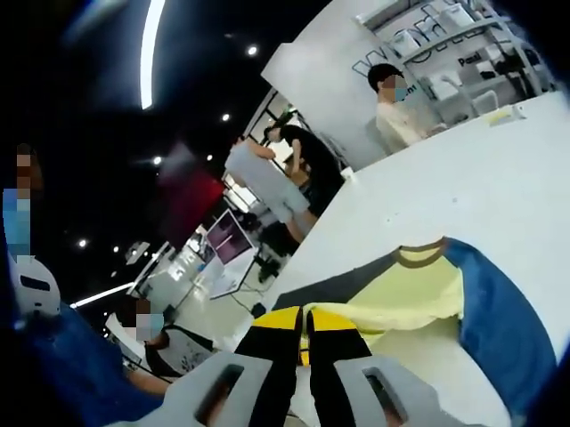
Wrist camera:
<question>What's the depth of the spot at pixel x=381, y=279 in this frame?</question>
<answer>I'd estimate 40.0cm.</answer>
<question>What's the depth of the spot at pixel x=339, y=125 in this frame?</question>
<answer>I'd estimate 242.6cm.</answer>
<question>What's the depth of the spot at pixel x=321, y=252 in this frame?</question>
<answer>I'd estimate 72.9cm.</answer>
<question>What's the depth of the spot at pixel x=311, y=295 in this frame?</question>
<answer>I'd estimate 55.4cm.</answer>
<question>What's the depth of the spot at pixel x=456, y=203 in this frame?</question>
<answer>I'd estimate 36.4cm.</answer>
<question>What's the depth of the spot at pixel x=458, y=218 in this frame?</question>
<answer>I'd estimate 33.2cm.</answer>
